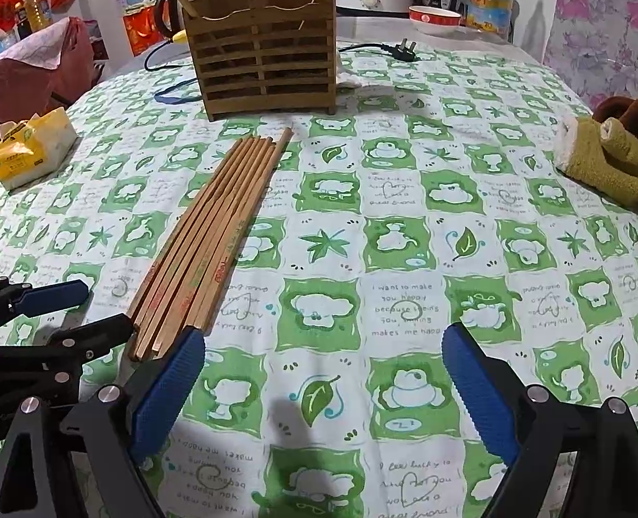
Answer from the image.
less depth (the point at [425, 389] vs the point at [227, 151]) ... The point at [425, 389]
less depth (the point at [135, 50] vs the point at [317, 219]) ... The point at [317, 219]
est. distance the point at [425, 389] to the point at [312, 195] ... 150 mm
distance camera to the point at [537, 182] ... 219 mm
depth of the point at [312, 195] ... 225 mm
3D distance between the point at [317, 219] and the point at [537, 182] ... 192 mm
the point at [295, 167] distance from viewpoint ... 246 mm
